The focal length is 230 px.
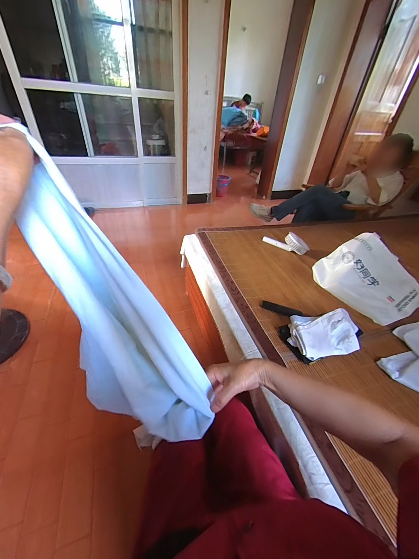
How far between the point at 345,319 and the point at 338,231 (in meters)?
0.86

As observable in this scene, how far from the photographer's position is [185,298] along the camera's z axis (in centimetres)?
154.1

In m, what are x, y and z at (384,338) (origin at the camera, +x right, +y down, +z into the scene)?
(0.594, 0.200, 0.772)

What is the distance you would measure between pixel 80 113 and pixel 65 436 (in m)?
2.63

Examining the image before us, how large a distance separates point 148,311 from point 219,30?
2823mm

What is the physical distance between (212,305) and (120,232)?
1.87m

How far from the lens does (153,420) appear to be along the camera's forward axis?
1.194 ft

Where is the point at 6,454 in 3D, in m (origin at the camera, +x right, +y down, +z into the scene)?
(-0.736, 0.635, 0.821)

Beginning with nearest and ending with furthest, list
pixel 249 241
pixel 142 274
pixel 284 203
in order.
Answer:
pixel 249 241
pixel 142 274
pixel 284 203

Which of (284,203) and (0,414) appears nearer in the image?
(0,414)

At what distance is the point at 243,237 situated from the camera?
53.36 inches

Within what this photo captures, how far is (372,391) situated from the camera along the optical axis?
637mm

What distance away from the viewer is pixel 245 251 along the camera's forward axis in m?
1.22

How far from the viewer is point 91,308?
1.037 ft

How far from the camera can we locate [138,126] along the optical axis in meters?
2.31

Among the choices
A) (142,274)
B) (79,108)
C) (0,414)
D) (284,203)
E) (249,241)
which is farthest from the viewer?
(79,108)

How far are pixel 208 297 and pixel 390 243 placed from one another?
1302mm

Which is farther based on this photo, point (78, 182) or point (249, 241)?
point (78, 182)

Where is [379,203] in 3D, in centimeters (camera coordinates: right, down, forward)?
(131.7, -59.3, 175.9)

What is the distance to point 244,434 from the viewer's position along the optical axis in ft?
1.75

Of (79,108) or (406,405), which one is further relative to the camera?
(79,108)

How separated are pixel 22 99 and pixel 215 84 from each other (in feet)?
5.65

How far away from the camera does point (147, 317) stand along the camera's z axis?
1.056 ft
